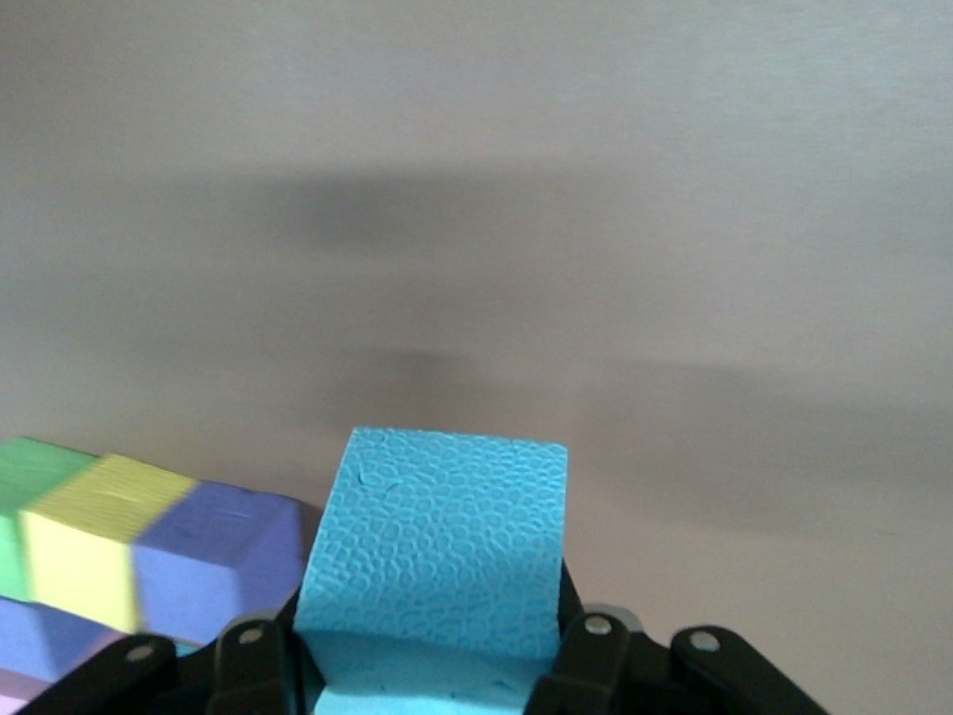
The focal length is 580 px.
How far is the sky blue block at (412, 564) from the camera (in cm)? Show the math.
Real span ≈ 5.4 cm
Endpoints: (310, 557), (558, 574)
Span in the image = √((558 − 310)² + (574 − 557)²) = 249 px
Depth = focal length × real span / span in the image = 580 × 5.4 / 249 = 12.6 cm
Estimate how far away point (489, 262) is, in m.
0.25
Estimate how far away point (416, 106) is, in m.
0.24
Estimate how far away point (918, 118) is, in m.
0.20
